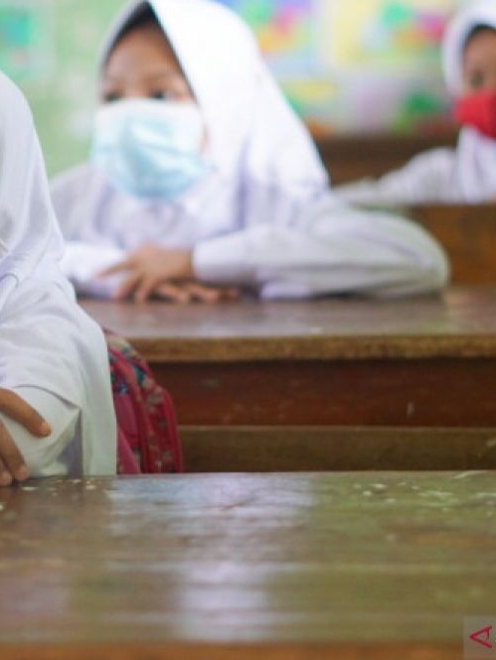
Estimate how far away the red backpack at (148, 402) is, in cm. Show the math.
Opposite edges: (112, 332), (126, 474)
Physical size ≈ 16.9 cm
Apparent size = √((126 − 112)² + (474 − 332)²) = 143 px
Focal length ≈ 1490 px
Depth = focal length × physical size ÷ apparent size = 1490 × 16.9 ÷ 143 = 176.1 cm
